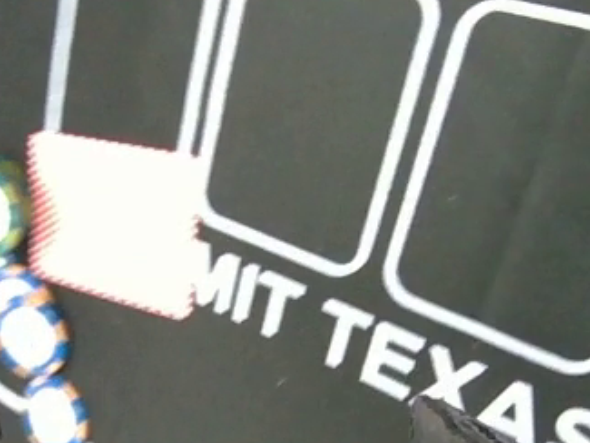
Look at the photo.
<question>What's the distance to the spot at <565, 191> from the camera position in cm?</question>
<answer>About 23.3 cm</answer>
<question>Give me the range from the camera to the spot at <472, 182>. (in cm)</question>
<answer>About 24.5 cm</answer>
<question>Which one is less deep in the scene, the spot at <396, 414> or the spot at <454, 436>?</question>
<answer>The spot at <454, 436></answer>
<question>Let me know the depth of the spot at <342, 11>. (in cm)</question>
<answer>About 25.9 cm</answer>
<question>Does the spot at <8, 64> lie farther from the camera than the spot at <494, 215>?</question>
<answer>Yes</answer>
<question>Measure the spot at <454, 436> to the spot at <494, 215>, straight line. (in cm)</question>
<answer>About 12.9 cm</answer>
